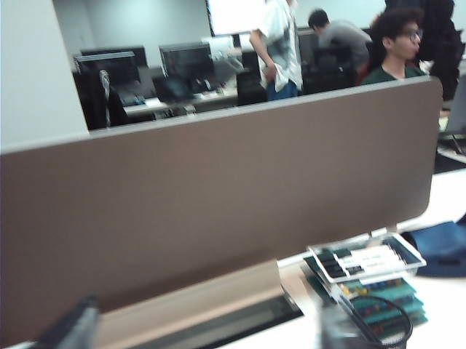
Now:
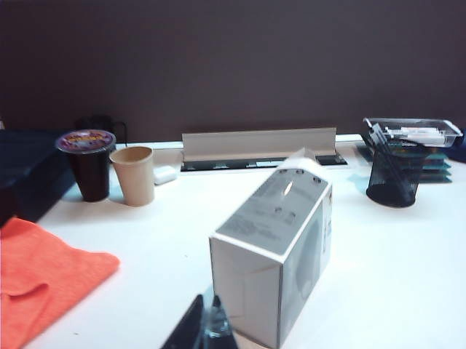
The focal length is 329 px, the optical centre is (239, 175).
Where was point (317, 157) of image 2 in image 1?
[263, 307]
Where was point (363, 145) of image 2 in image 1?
[310, 270]
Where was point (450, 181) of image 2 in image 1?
[426, 320]
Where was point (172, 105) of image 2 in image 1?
[52, 284]
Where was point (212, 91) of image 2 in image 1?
[109, 253]
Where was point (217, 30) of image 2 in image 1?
[101, 180]
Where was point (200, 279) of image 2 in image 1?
out of view
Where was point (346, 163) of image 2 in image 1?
[301, 312]
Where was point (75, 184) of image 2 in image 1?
out of view
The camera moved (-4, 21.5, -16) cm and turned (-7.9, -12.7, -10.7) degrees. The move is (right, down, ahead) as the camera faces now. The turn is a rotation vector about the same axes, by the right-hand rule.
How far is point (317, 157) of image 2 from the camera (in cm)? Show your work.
In image 1: (263, 307)
Lens distortion: small
Without the rotation = (263, 307) rotated by (7.9, 12.7, 10.7) degrees = (315, 269)
Shift in y = 269 − 157 = 112 px
Pixels from centre = 269 − 175 = 94 px
Depth = (focal length × move down − pixels from centre × move ahead) / shift = (329 × 21.5 − 94 × (-16)) / 112 = (7073.5 − (-1504)) / 112 = 8577.5 / 112 = 76.6 cm
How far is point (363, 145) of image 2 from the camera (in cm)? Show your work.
In image 1: (310, 270)
Lens distortion: small
Without the rotation = (310, 270) rotated by (7.9, 12.7, 10.7) degrees = (371, 246)
Shift in y = 246 − 145 = 101 px
Pixels from centre = 246 − 175 = 71 px
Depth = (focal length × move down − pixels from centre × move ahead) / shift = (329 × 21.5 − 71 × (-16)) / 101 = (7073.5 − (-1136)) / 101 = 8209.5 / 101 = 81.3 cm
